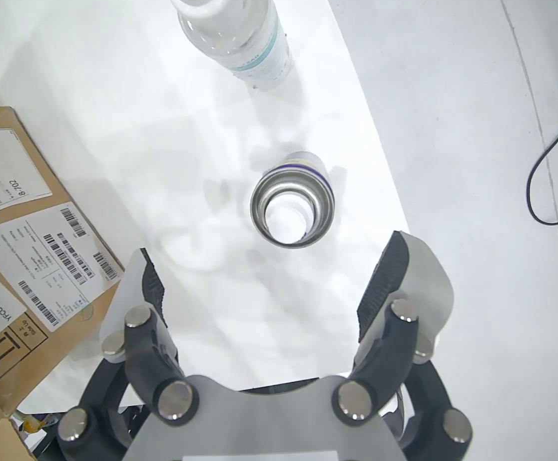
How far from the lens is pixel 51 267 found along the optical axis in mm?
211

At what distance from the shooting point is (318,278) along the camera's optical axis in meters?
0.243

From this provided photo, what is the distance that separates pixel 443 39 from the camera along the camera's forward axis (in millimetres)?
564

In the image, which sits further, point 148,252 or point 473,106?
point 473,106

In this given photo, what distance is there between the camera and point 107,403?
6.4cm

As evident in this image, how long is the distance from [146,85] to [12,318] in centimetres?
21.2

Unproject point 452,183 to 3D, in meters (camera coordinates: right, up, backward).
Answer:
(0.519, 0.134, -0.702)

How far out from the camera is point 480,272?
0.793 meters

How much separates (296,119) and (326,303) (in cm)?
18.0

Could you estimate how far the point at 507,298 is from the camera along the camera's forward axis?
0.812 meters

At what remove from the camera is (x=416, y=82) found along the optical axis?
0.613 m

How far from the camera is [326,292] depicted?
9.75 inches

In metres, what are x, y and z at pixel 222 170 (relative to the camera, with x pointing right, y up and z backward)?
(-0.051, 0.051, -0.211)

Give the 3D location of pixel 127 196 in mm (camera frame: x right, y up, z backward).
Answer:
(-154, 32, -238)

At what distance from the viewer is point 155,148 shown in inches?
8.37

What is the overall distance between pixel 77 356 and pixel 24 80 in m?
0.402

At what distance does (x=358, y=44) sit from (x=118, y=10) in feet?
2.059

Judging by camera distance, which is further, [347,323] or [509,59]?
[509,59]

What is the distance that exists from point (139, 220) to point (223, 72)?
0.167 meters

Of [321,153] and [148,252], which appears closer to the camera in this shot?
[321,153]

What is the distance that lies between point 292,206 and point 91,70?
22.9 cm

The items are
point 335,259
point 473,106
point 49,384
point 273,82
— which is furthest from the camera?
point 473,106

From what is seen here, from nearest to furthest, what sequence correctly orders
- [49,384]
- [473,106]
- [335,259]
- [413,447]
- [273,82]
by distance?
[413,447]
[273,82]
[335,259]
[49,384]
[473,106]
